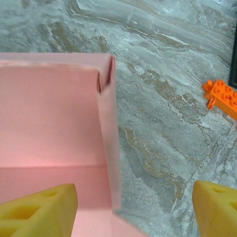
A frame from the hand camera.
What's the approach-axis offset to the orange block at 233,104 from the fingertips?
~8.3 in
